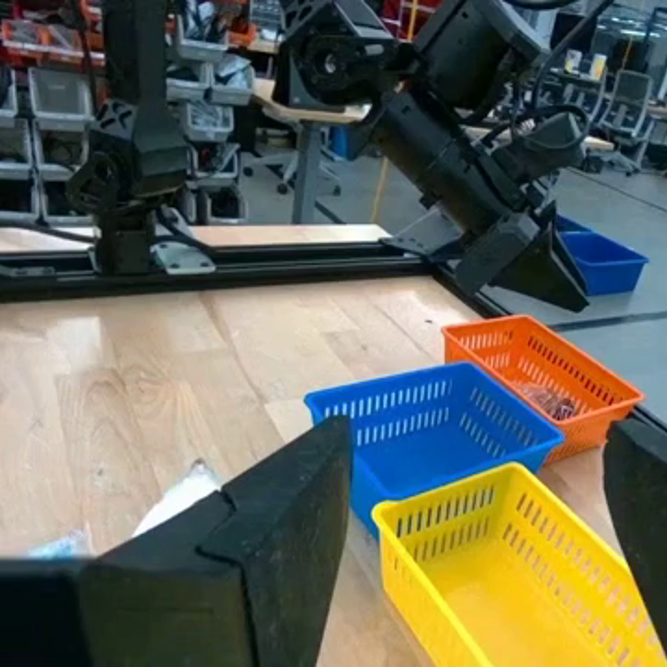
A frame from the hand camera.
(1) How far ahead of the fingertips is the yellow tray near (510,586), measured along the gripper's pointing direction? [cm]
Solution: 19.4cm.
(2) Could you tell me how far to the left or right the yellow tray is from the fingers? [cm]
Solution: Right by 4.7cm.
(3) In the image, to point at the yellow tray, up or down for the end effector?
Solution: Down.
